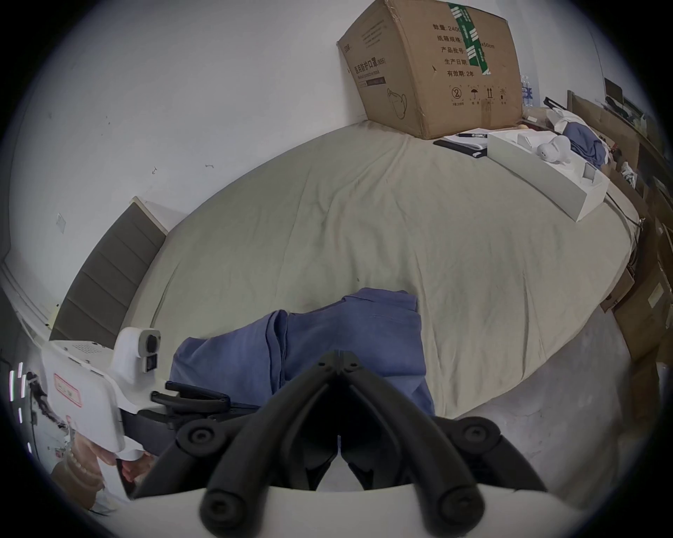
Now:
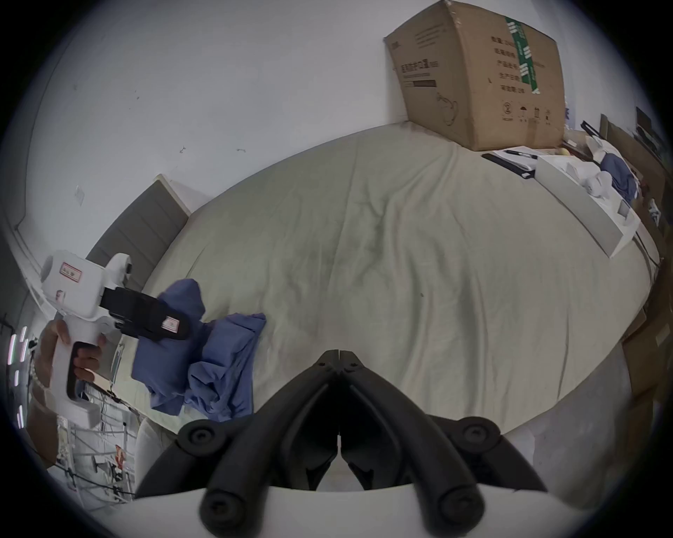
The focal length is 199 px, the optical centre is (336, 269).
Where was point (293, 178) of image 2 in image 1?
[256, 188]
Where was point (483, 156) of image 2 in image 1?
[434, 142]
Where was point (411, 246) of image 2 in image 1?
[352, 236]
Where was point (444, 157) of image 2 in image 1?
[394, 149]
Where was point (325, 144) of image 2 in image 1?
[288, 151]
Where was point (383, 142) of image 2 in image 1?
[340, 143]
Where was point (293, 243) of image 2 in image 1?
[251, 249]
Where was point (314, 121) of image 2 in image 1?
[276, 130]
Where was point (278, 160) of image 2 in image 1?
[245, 172]
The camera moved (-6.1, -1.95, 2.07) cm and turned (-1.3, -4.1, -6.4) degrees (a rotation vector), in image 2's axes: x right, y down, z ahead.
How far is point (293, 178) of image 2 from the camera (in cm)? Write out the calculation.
Same point in image 1: (256, 188)
Lens distortion: too large to triangulate
Estimated depth ≈ 66.7 cm
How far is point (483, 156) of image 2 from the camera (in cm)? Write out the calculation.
Same point in image 1: (434, 142)
Lens distortion: too large to triangulate
Estimated depth ≈ 40.4 cm
